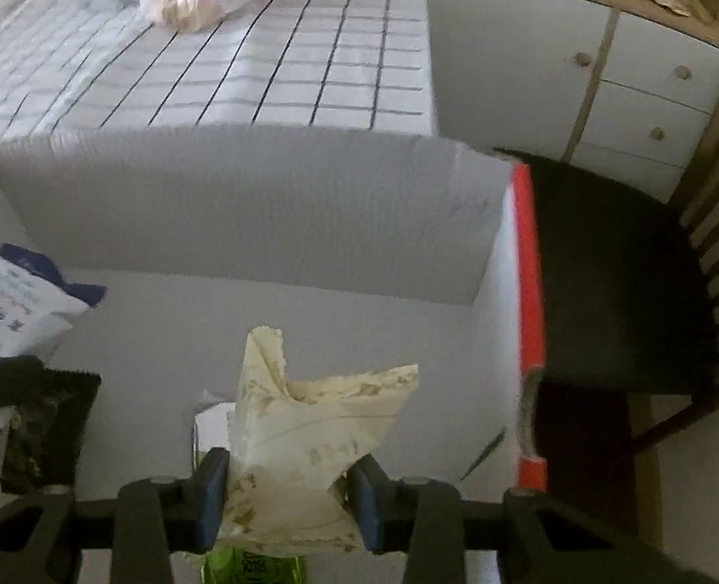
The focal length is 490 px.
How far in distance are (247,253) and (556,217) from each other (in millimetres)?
634

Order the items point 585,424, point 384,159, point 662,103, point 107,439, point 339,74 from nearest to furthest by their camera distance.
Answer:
point 384,159, point 107,439, point 339,74, point 662,103, point 585,424

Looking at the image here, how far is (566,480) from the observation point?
87.5 cm

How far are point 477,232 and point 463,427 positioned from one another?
94 mm

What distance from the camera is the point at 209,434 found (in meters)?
0.207

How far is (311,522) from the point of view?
11.5 cm

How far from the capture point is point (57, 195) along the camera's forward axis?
0.751ft

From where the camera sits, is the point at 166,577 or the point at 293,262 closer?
the point at 166,577

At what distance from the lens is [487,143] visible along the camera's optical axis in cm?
83.0

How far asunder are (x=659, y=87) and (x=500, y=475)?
31.10 inches

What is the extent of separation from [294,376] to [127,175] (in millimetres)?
133

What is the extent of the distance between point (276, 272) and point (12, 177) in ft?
0.528

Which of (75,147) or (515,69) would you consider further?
(515,69)

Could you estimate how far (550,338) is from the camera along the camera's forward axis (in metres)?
0.627

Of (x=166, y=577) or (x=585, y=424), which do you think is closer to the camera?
(x=166, y=577)

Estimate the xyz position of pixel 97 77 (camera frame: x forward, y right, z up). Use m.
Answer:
(0.418, -0.256, 0.228)

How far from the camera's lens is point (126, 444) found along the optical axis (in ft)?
0.727

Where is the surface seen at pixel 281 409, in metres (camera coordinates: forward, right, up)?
(0.121, -0.019, -0.030)

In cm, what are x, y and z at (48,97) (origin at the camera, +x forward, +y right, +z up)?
(41.5, -31.4, 21.7)

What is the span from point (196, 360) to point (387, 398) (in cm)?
15.7

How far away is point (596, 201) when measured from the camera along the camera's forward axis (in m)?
0.786

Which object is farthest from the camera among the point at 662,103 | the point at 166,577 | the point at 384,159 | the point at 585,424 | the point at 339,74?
the point at 585,424

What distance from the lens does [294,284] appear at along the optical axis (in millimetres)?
276
